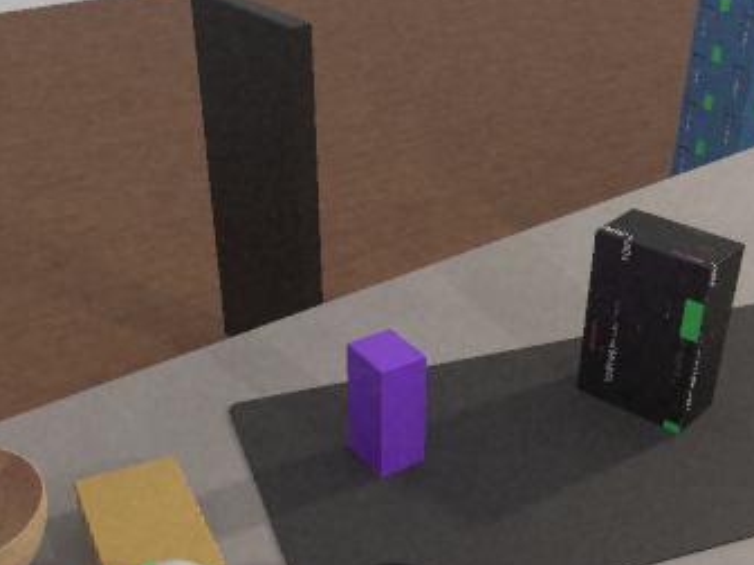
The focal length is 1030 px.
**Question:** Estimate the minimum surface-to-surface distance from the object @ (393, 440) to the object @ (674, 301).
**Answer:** 13 cm

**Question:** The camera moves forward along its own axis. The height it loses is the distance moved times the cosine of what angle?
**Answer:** 62 deg

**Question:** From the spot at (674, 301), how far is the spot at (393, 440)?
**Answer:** 19 cm

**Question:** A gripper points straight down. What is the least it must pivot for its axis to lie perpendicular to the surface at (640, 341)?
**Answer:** 90 deg

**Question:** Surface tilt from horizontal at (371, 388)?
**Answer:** 90 deg

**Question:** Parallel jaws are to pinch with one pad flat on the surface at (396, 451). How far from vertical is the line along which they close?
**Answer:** 90 deg

